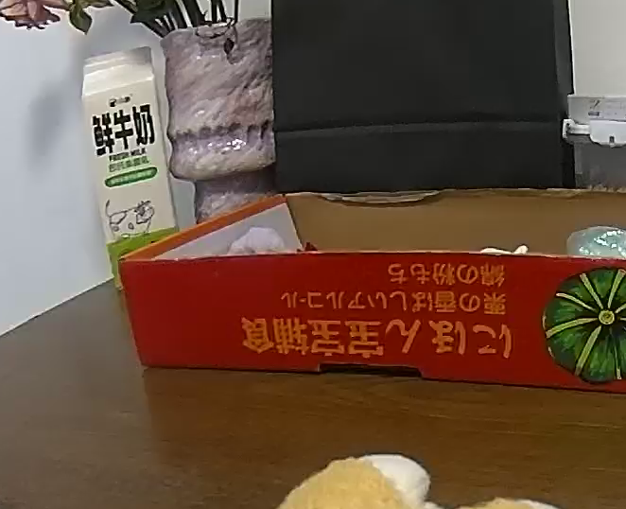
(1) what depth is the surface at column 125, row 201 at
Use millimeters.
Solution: Close to 662 mm.
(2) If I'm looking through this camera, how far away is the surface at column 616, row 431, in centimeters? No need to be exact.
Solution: That's 28 cm.
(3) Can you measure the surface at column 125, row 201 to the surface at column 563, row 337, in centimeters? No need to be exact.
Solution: ~46 cm
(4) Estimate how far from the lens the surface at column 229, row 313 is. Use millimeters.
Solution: Roughly 397 mm from the viewpoint.
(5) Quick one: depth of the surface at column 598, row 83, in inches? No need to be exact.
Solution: It's 24 in away.
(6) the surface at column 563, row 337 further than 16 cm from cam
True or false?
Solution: true
